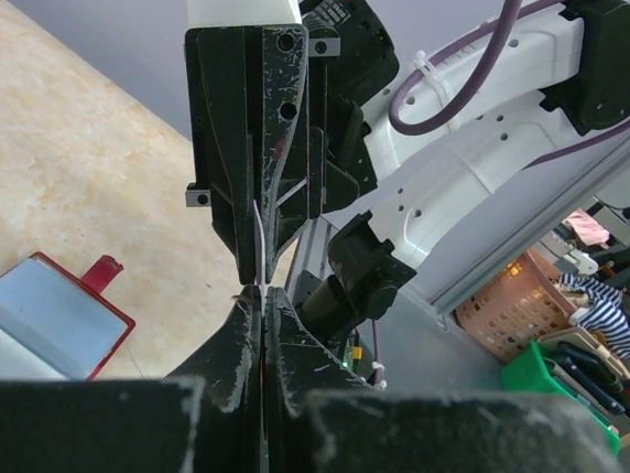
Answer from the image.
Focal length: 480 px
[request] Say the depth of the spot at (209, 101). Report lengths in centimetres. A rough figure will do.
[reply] 22 cm
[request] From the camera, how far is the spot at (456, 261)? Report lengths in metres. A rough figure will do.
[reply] 0.87 m
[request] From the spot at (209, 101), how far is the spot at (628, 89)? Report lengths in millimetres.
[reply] 363 mm
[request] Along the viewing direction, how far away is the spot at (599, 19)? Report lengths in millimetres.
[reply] 354 mm
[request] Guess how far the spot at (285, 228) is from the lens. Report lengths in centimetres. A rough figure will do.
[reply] 24 cm
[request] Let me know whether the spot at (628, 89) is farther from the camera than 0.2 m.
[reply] Yes
